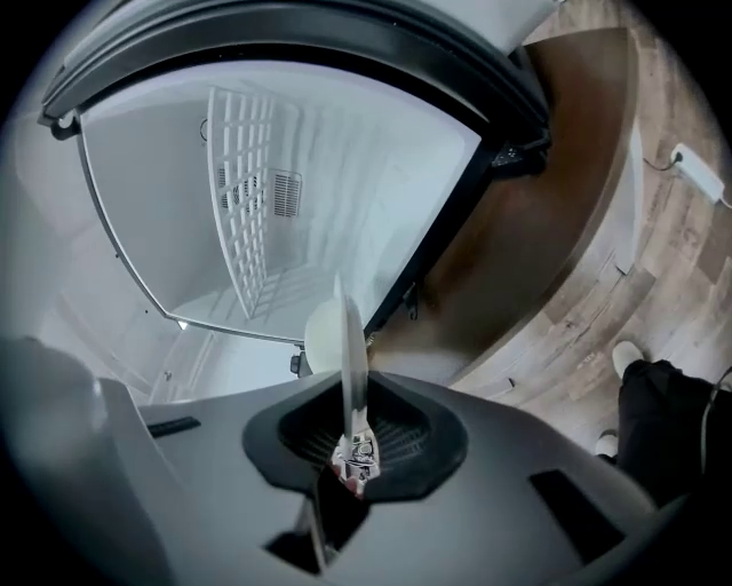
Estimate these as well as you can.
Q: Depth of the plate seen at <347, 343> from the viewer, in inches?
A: 3.9 in
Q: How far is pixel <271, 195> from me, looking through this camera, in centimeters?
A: 30.4 cm
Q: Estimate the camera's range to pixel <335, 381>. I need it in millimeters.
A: 92 mm
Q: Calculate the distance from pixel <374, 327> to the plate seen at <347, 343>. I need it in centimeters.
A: 21.0 cm
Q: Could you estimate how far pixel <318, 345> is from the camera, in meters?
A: 0.126 m
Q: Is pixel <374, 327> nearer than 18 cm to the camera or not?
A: nope
